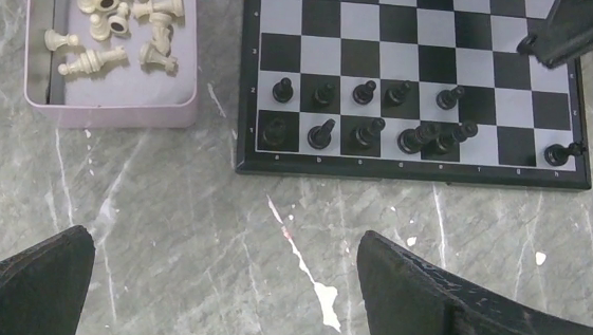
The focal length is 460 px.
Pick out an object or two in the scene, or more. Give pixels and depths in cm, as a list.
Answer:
- shallow tray (112, 116): 31.4 cm

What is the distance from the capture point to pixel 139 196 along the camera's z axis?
1.090 feet

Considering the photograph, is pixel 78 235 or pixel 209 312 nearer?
pixel 78 235

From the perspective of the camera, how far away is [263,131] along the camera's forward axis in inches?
13.48

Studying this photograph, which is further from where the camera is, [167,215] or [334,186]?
[334,186]

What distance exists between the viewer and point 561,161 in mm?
379

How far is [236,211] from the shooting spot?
13.55 inches

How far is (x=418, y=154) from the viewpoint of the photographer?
0.36 meters

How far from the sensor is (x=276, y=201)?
13.85 inches

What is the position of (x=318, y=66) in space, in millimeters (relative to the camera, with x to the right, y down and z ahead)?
(16, -79, 362)

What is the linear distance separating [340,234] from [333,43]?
149 mm

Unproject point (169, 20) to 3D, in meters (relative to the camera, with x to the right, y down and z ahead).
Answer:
(-0.099, -0.115, 0.350)

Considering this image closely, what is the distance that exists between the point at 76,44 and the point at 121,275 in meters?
0.18

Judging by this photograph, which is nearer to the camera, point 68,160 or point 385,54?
point 68,160

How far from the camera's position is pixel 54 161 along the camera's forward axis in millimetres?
325

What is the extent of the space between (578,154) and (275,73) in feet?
0.77

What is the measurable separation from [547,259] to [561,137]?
0.10 m

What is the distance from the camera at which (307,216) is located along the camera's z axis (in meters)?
0.35
